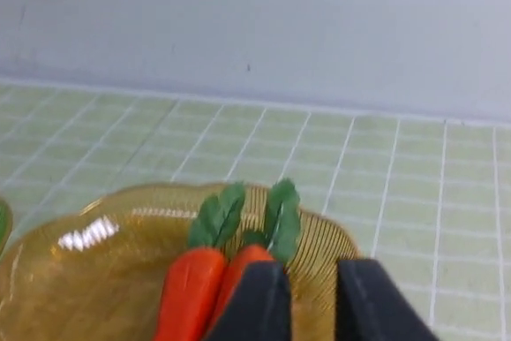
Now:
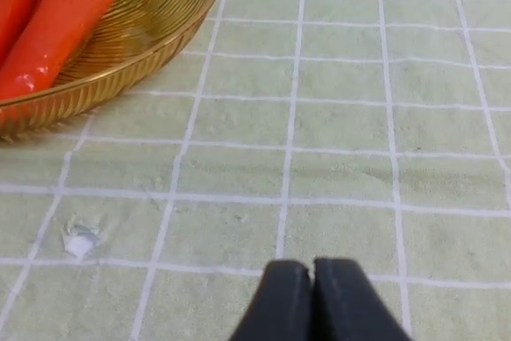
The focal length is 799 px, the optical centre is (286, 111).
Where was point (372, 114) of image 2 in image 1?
out of view
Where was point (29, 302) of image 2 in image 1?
out of view
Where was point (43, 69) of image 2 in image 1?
out of view
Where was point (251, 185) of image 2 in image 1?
out of view
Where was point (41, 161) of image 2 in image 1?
out of view
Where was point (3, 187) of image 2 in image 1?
out of view
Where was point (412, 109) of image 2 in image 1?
out of view
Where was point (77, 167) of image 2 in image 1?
out of view
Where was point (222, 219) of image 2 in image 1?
out of view
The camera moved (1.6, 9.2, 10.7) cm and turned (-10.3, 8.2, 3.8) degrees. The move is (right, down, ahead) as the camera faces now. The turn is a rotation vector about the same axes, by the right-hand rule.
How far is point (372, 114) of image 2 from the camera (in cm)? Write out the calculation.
Match in image 1: out of view, so can't triangulate
Depth ≈ 38.8 cm
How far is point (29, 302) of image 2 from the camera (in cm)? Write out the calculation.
Match in image 1: out of view, so can't triangulate
Depth ≈ 29.2 cm
